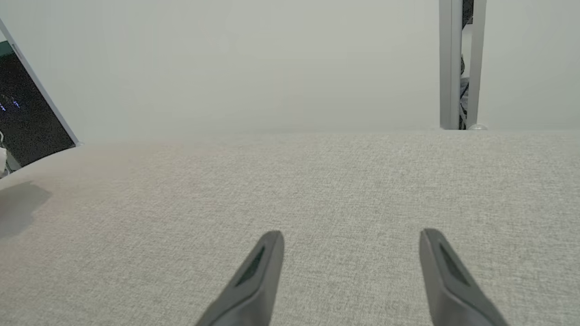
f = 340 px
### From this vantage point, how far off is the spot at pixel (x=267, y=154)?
360 millimetres

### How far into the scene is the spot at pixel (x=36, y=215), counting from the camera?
352 millimetres

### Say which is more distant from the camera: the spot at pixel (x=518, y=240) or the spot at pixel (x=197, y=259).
the spot at pixel (x=197, y=259)

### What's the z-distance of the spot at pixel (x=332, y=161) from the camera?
307 millimetres

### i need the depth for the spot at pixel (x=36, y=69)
940 millimetres

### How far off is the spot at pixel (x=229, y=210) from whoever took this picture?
268 millimetres

